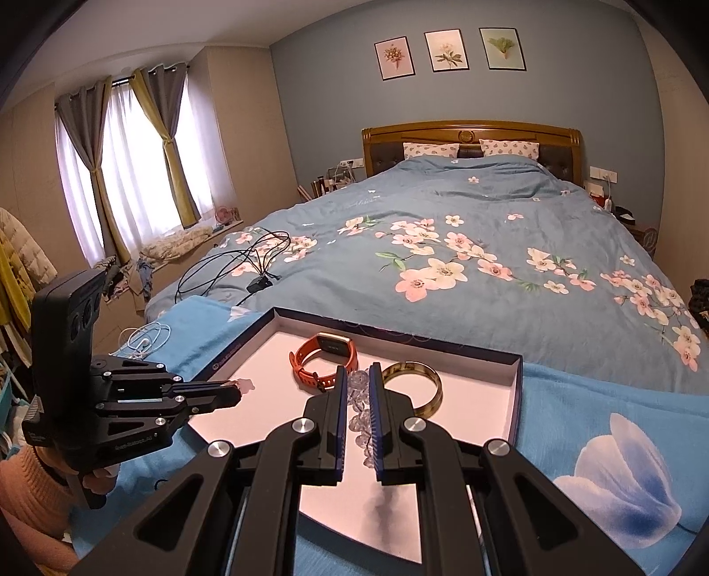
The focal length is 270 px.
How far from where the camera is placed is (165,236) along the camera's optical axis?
191.9cm

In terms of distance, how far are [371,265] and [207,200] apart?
2.50m

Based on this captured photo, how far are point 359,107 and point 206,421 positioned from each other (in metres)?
2.55

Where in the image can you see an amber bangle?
(417, 386)

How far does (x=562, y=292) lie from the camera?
0.44m

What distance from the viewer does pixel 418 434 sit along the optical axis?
0.07 metres

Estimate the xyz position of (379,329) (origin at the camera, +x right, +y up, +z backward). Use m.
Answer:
(0.024, -0.023, -0.276)

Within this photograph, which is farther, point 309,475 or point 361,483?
point 361,483

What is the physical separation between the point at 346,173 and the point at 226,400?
2.55 m

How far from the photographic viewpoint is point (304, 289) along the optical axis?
54.9cm

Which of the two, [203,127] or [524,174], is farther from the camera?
[203,127]

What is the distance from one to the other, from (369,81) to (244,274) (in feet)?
6.95

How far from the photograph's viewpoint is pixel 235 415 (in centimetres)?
24.3

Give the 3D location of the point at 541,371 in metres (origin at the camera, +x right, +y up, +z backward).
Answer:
(0.177, -0.061, -0.211)

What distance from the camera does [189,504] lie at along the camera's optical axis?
45mm

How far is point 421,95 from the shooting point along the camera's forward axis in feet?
5.36

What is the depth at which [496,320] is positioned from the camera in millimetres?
390

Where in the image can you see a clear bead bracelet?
[361,412]

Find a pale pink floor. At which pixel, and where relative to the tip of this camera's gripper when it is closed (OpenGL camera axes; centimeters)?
(473, 414), offset (9.9, -5.5, -7.5)

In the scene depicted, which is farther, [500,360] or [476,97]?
[476,97]

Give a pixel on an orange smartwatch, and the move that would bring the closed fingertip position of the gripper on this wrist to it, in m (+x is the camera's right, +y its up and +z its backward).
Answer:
[326,361], offset (-0.033, -0.023, -0.160)
